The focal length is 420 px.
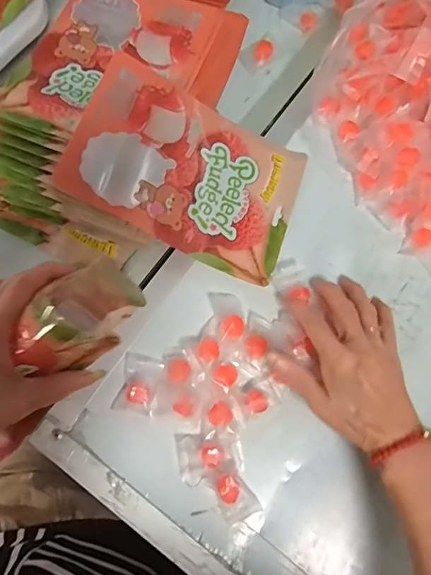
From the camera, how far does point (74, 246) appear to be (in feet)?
1.39

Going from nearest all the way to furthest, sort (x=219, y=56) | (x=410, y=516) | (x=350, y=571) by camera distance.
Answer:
1. (x=410, y=516)
2. (x=350, y=571)
3. (x=219, y=56)

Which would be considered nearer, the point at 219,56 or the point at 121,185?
the point at 121,185

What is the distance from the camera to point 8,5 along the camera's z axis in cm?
41.0

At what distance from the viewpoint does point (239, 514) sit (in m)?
0.36

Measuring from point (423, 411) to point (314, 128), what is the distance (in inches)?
12.16

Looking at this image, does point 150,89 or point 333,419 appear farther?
point 150,89

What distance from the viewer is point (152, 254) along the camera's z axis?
42.4 cm

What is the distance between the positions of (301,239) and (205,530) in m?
0.28

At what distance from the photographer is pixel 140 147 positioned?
1.246 feet

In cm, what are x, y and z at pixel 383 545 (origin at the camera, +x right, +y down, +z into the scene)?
(14.6, 22.5, 36.3)

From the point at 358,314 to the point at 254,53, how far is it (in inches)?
12.90

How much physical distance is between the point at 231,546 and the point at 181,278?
242 mm

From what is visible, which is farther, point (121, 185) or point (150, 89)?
point (150, 89)

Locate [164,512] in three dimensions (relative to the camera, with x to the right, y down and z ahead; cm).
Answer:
(-4.5, 19.6, 36.3)

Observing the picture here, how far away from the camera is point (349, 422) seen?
1.061 ft

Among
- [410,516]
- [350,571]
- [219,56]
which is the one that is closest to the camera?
[410,516]

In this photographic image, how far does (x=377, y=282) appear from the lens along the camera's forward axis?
415 mm

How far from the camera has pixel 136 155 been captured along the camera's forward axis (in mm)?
376

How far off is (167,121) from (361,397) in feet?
0.99

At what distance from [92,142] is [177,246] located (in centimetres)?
11.6

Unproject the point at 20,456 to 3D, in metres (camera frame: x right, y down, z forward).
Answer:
(-0.223, 0.194, 0.477)

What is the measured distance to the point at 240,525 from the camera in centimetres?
36.1
